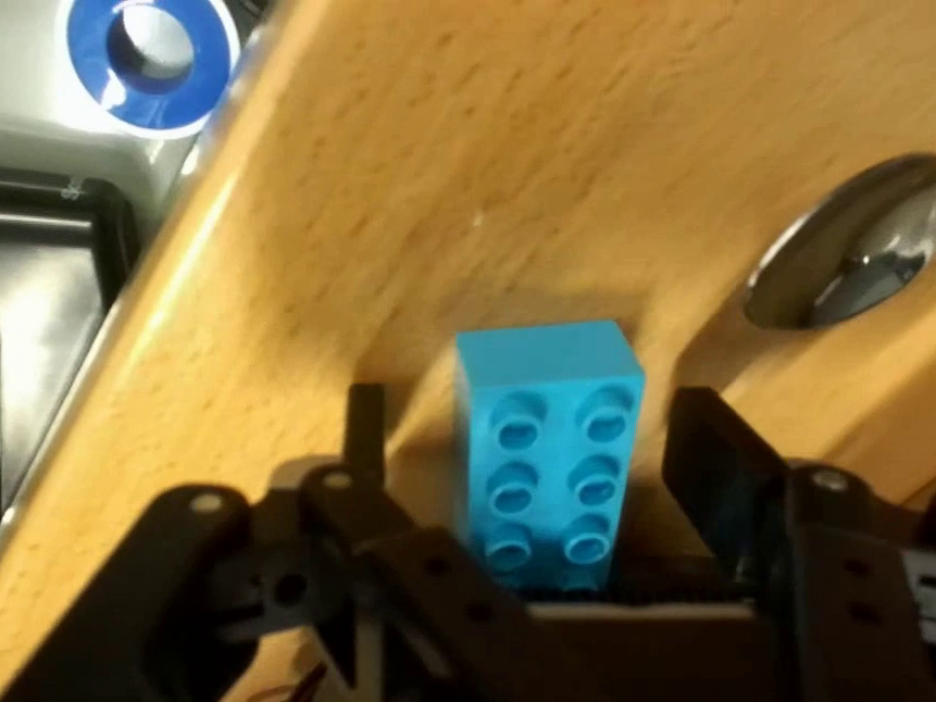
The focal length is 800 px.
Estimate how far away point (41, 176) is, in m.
0.265
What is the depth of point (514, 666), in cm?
7.5
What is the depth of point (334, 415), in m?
0.167
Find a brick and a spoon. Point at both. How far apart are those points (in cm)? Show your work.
Brick: at (550, 468), depth ≈ 15.1 cm
Spoon: at (868, 245), depth ≈ 14.1 cm
Offset in the image plane ≈ 6.8 cm
Depth offset = 15.1 − 14.1 = 1.0 cm
Total distance = √(offset in the image plane² + depth offset²) = √(6.8² + 1.0²) = 6.9 cm
